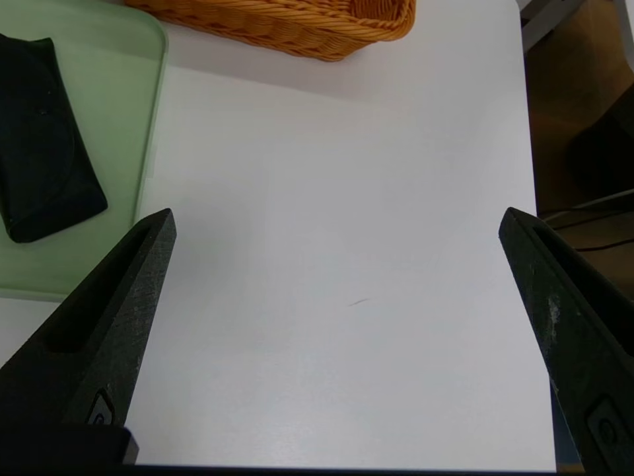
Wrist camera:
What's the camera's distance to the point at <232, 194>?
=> The point at <232, 194> sits about 0.386 meters away.
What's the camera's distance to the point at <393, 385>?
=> The point at <393, 385> sits about 0.382 meters away.
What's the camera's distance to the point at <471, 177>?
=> The point at <471, 177> sits about 0.464 meters away.
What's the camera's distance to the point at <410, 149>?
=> The point at <410, 149> sits about 0.452 meters away.
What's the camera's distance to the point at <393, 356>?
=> The point at <393, 356> sits about 0.389 meters away.
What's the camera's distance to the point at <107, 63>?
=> The point at <107, 63> sits about 0.382 meters away.
